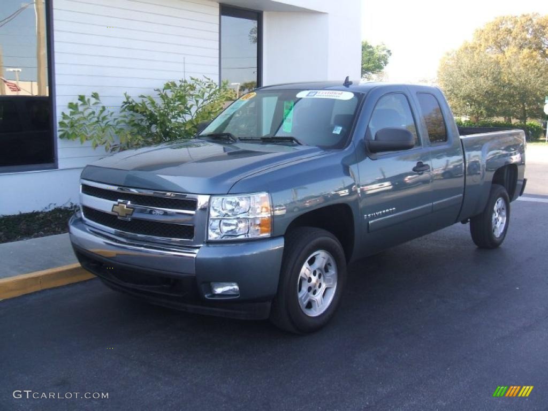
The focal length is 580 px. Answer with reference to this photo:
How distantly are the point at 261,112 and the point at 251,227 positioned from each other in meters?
2.10

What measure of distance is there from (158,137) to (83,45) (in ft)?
5.82

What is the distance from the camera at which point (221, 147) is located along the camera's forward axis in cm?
500

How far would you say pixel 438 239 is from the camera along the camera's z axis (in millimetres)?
8000

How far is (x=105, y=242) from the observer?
438cm

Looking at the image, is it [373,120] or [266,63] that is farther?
[266,63]

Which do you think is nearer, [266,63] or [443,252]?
[443,252]

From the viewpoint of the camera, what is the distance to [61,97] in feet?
28.4

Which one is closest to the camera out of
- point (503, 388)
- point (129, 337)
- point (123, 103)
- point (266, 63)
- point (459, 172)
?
point (503, 388)

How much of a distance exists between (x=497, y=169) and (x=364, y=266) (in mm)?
2134

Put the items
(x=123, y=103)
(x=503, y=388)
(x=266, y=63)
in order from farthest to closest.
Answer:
(x=266, y=63), (x=123, y=103), (x=503, y=388)

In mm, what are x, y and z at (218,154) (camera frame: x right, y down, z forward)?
(-447, -412, 4688)

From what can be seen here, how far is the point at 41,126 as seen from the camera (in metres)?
8.57

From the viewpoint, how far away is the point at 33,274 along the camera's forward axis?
5656 mm

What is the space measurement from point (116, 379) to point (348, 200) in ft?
7.22

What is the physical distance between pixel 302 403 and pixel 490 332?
1957 mm

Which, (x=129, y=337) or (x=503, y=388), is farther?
(x=129, y=337)

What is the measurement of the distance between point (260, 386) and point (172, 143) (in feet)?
8.65

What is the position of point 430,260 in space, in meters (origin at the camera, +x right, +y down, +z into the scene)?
(1.87, 0.65, 6.94)

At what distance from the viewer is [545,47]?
57438 millimetres

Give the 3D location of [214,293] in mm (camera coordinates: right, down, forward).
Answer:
(-412, 608, 4012)

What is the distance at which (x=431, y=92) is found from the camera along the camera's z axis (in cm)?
623

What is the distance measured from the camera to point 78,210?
16.7ft
